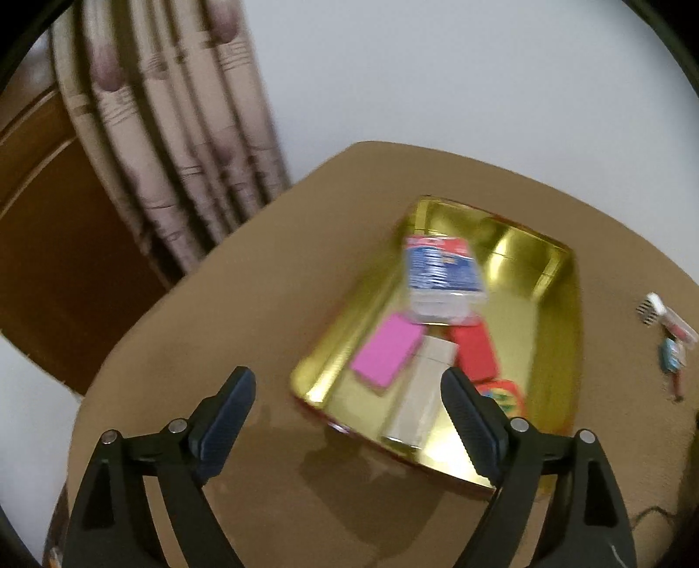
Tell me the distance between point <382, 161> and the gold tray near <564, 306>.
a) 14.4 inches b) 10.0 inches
a) 14.4 inches
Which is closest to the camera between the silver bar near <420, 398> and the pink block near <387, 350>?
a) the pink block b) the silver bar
b) the silver bar
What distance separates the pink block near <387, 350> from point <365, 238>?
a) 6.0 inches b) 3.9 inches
a) 6.0 inches
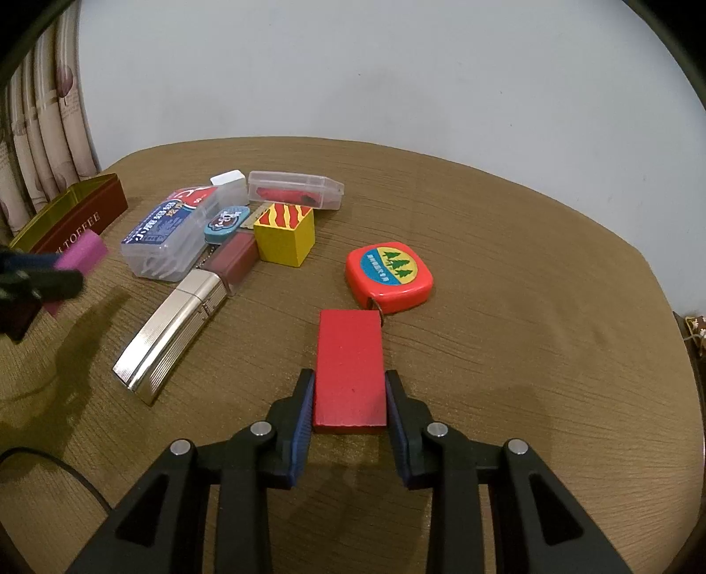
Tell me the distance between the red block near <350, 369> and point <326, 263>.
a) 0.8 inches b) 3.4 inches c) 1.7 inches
b) 3.4 inches
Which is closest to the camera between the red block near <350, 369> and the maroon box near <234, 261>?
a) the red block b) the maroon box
a) the red block
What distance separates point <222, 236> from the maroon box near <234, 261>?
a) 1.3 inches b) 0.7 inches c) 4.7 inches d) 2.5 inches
a) 1.3 inches
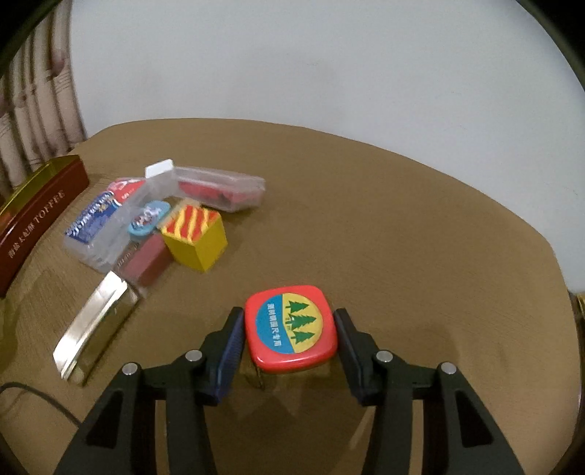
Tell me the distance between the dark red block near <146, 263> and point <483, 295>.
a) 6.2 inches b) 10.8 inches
b) 10.8 inches
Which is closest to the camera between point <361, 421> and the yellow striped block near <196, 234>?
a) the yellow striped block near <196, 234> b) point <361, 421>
b) point <361, 421>
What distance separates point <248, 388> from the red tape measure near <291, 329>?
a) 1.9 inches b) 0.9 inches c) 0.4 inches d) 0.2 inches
a) 1.9 inches
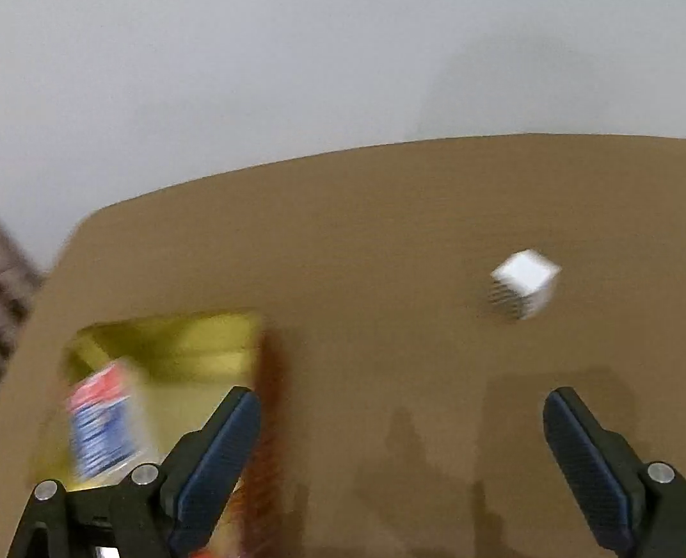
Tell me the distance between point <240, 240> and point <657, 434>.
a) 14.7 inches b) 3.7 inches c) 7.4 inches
a) 14.7 inches
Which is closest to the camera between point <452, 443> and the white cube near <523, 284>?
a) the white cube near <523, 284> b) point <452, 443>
b) point <452, 443>
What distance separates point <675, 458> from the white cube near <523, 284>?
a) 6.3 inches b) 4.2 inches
a) 6.3 inches
